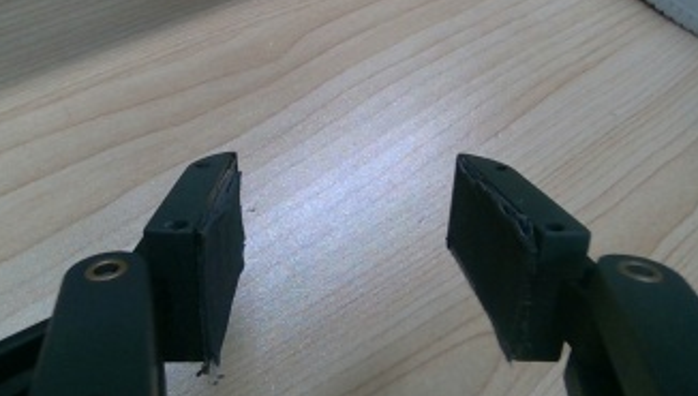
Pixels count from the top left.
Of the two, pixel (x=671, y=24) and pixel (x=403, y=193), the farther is pixel (x=671, y=24).
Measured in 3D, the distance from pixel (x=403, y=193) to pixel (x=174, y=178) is 7.5 centimeters.
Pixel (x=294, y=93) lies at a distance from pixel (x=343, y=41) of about 3.4 centimeters.
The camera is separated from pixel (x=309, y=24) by 18.4 centimeters.
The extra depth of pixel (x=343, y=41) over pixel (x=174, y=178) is 4.1 centimeters.
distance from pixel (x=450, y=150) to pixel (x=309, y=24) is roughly 7.5 centimeters
